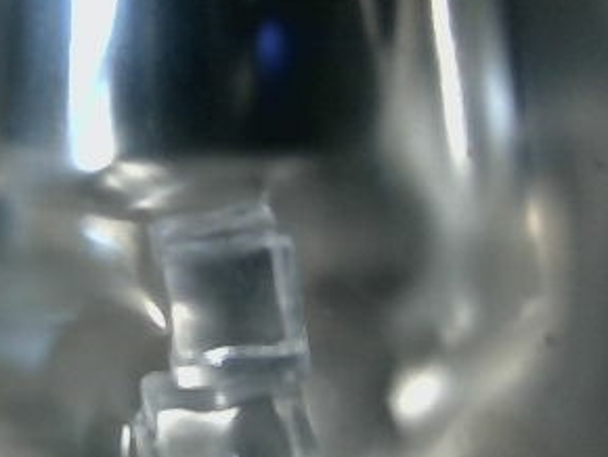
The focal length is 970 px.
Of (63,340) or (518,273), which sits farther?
(518,273)

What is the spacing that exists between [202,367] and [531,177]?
8.2 cm

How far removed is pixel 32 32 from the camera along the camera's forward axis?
197mm

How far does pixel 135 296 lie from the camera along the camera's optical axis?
20.0 cm

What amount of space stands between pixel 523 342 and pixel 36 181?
10.5cm

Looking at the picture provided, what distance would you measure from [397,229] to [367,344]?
2.8 centimetres

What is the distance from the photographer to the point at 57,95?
20.2cm

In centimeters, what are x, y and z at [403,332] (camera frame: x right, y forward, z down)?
(2.1, 20.9, 2.2)

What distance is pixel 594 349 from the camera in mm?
194

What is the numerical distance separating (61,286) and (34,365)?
1.9 cm

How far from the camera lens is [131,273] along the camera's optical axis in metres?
0.20

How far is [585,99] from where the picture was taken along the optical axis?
208 millimetres

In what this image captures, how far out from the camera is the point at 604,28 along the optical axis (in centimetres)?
20.6

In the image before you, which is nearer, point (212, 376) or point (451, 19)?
point (212, 376)

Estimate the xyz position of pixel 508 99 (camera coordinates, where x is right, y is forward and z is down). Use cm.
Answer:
(4.4, 21.7, -2.8)

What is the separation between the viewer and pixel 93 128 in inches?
8.18

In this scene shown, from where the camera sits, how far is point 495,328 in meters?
0.20

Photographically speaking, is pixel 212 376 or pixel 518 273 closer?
pixel 212 376

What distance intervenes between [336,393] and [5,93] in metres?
0.09

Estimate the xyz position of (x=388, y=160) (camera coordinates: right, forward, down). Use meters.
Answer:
(0.019, 0.223, -0.015)

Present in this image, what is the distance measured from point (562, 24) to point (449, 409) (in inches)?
3.29
